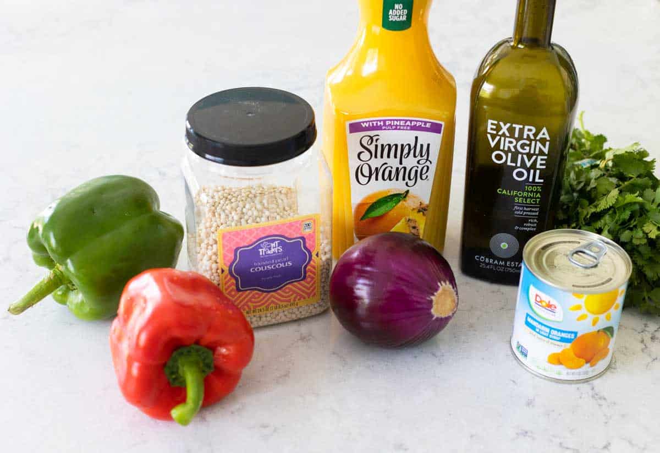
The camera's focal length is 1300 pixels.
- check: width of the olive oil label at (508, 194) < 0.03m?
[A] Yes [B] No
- [B] No
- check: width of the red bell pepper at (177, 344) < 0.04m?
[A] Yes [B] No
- [B] No
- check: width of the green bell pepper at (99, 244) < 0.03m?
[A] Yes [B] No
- [B] No
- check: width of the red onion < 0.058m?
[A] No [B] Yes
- [A] No
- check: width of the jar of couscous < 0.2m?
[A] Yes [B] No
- [A] Yes
